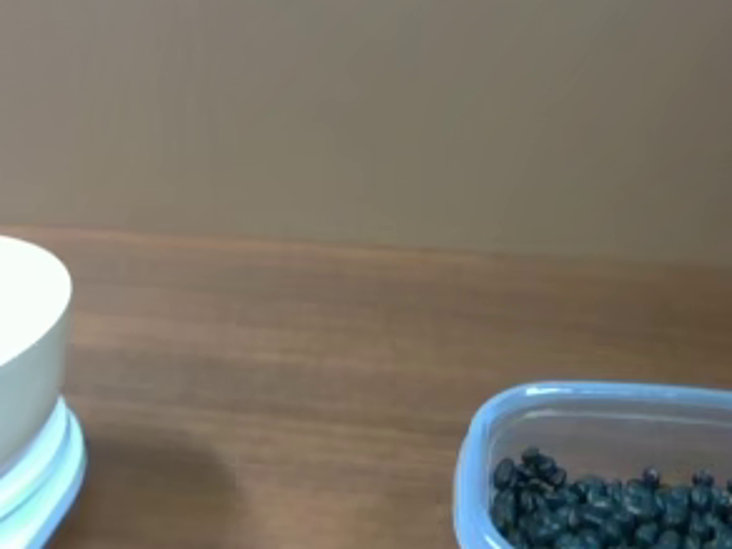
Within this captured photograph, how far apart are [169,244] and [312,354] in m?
0.206

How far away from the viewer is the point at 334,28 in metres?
0.573

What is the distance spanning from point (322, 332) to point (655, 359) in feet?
0.678

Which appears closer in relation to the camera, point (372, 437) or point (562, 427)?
point (562, 427)

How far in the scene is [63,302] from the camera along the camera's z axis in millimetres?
335

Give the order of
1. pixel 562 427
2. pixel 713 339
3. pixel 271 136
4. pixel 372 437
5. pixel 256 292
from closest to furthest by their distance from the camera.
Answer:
pixel 562 427 → pixel 372 437 → pixel 713 339 → pixel 256 292 → pixel 271 136

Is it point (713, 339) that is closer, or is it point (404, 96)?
point (713, 339)

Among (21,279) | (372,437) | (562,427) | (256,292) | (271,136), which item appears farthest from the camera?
(271,136)

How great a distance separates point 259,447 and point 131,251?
10.66 inches

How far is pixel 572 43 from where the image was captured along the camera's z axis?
0.550 metres

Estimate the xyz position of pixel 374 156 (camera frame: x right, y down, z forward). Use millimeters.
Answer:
(7, -88, 609)

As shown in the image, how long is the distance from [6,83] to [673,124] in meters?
0.500

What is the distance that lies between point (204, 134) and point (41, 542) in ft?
1.178

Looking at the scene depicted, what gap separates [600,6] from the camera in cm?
53.6

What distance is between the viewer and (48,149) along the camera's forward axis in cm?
65.1

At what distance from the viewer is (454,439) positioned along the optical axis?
42.2cm

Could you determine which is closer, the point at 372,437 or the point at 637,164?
the point at 372,437

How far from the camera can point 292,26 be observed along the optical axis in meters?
0.577

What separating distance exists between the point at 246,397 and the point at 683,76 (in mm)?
360

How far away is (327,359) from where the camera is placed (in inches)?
19.33

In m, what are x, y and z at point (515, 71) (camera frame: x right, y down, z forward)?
(0.105, -0.142, 0.565)

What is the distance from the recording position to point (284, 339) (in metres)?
0.513

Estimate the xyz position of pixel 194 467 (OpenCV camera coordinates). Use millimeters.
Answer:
(-84, 95, 402)
